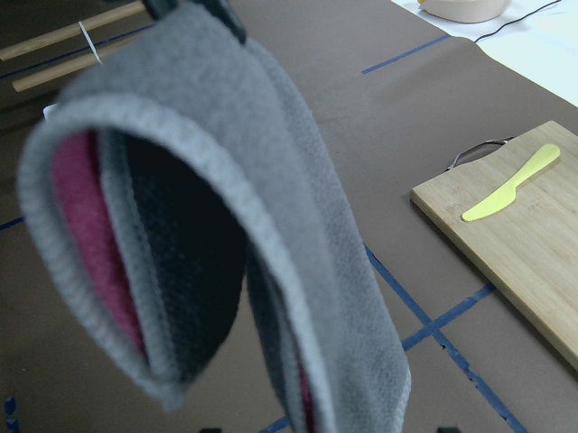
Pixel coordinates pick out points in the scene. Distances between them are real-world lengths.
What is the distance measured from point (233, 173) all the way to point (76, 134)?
0.030 metres

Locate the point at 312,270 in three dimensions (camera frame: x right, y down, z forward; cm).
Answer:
(0.5, 1.3, 9.7)

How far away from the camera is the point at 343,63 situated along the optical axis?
72.3 cm

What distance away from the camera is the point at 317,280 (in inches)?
3.91

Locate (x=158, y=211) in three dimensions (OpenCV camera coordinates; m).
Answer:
(-0.030, -0.001, 0.094)

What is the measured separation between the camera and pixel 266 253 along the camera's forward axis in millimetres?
87

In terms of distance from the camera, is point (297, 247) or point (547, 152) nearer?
point (297, 247)

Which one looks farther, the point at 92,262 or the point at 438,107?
the point at 438,107

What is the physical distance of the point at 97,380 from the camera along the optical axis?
16.37 inches

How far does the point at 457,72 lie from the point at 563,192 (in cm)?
28.3

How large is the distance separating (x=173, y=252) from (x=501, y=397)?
1.263ft

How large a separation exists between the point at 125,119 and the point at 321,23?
2.716 ft

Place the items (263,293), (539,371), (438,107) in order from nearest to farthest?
(263,293)
(539,371)
(438,107)

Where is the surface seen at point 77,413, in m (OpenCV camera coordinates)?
(-0.203, 0.190, 0.397)

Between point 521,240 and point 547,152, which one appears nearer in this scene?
point 521,240

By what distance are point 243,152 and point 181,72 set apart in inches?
0.74

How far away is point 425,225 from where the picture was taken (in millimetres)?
498

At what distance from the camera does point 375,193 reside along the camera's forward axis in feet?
1.754

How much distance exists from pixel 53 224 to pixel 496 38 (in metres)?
0.981

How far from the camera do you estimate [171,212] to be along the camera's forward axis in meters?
0.097

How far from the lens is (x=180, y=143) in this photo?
0.244 ft

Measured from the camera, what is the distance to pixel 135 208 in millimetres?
90

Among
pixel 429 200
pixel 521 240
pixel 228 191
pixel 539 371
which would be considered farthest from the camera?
pixel 429 200
